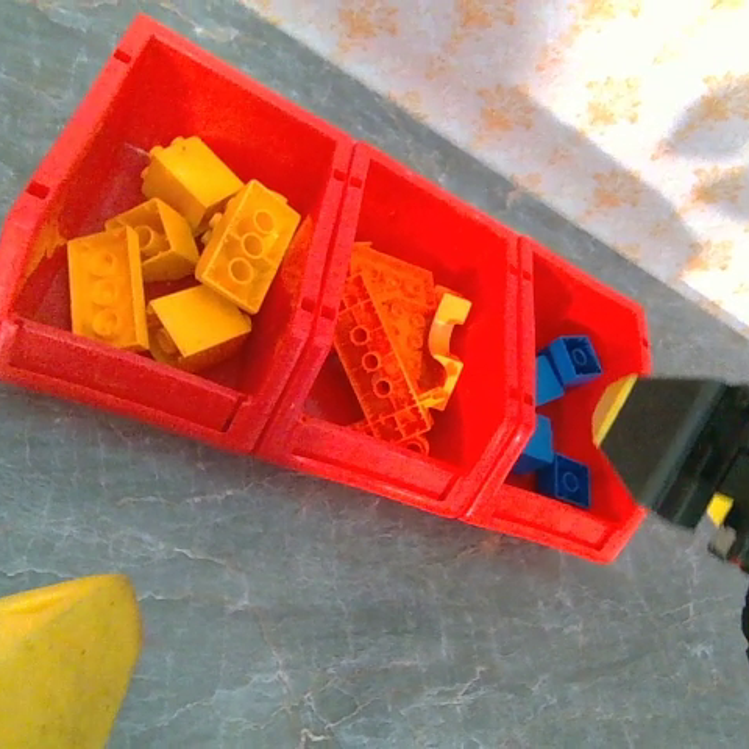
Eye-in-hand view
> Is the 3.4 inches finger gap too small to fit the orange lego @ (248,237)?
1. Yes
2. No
2.
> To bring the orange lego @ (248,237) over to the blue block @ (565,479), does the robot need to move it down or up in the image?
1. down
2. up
1.
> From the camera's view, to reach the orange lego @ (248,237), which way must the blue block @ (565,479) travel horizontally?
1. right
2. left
2.
